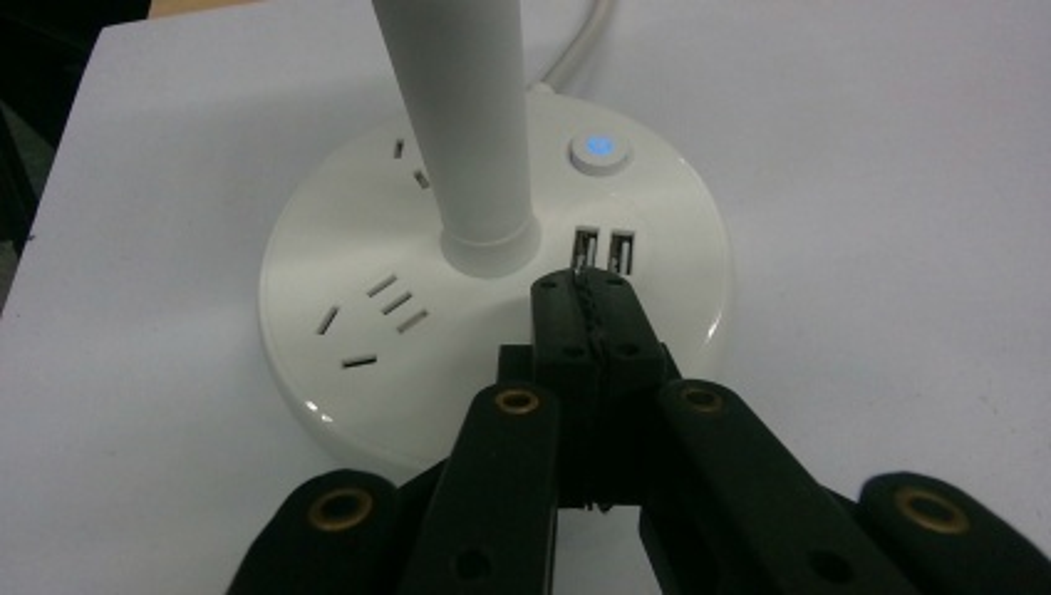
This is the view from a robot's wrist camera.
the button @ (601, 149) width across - 16 mm
